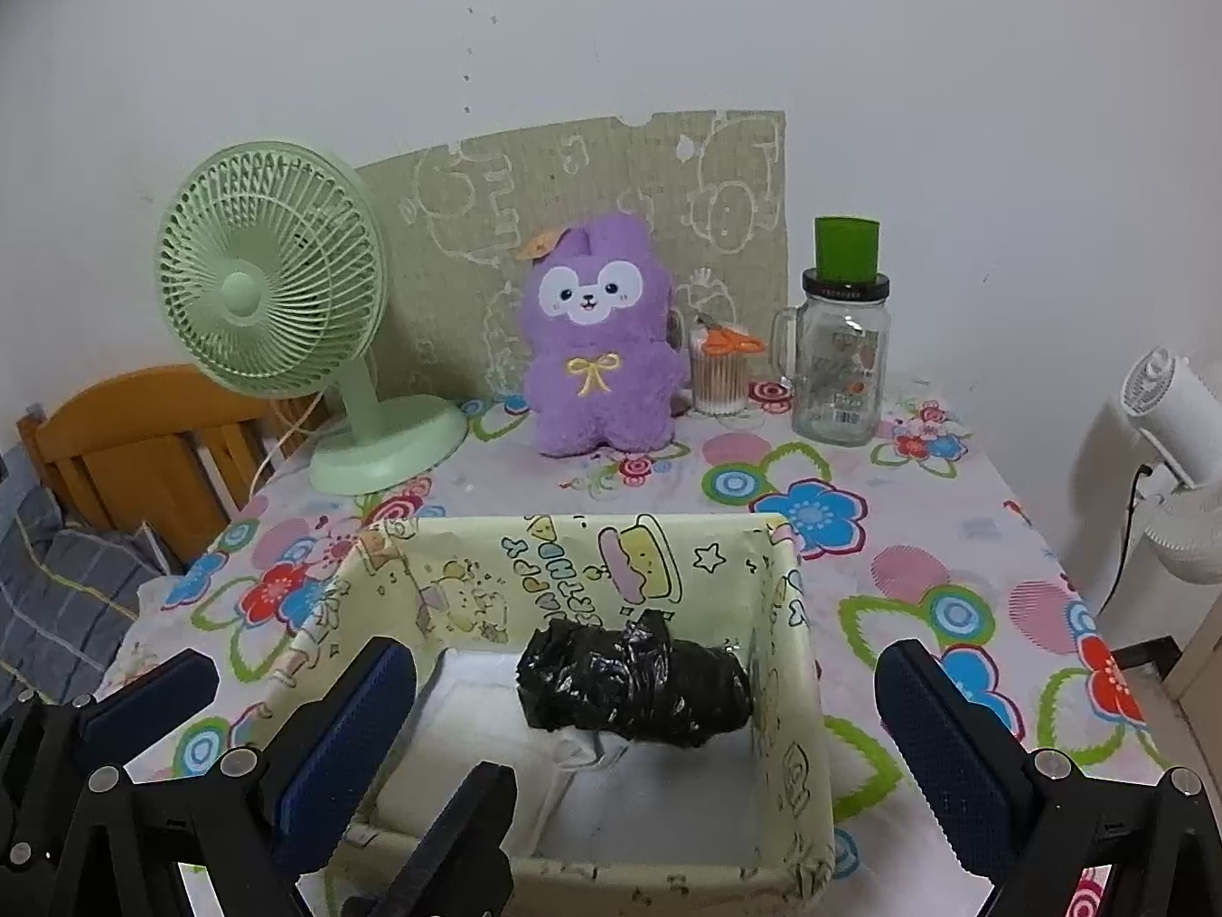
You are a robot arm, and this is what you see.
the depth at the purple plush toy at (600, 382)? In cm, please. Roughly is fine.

45 cm.

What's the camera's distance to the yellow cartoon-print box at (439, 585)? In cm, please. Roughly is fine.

26 cm.

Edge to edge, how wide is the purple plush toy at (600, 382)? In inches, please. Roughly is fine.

5 in.

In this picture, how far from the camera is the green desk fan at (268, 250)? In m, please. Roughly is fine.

0.30 m.

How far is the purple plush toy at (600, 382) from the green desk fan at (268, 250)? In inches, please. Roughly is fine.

11 in.

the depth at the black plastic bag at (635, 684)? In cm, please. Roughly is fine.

22 cm.

